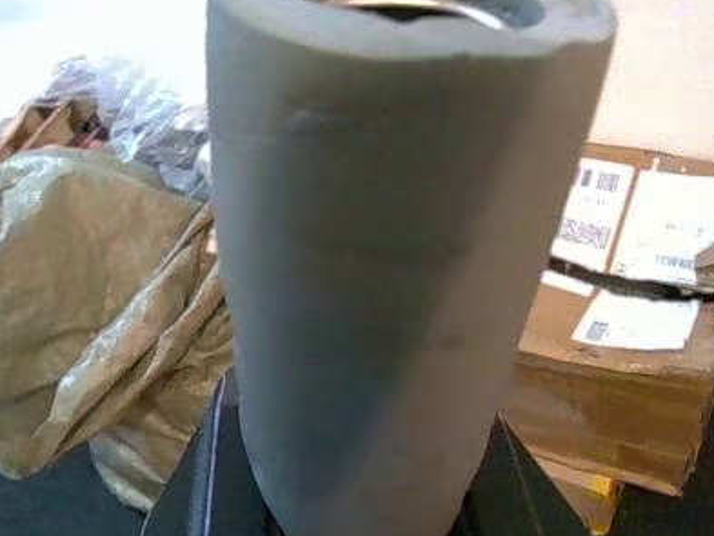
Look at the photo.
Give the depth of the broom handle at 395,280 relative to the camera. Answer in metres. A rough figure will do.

0.06 m

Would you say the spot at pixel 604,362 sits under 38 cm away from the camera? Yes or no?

No

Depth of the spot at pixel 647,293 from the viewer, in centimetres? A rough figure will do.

79 cm

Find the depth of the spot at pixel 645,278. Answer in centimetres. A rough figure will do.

80 cm

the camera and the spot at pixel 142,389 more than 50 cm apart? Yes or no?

Yes

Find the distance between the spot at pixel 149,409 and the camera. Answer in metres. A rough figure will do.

0.82 m

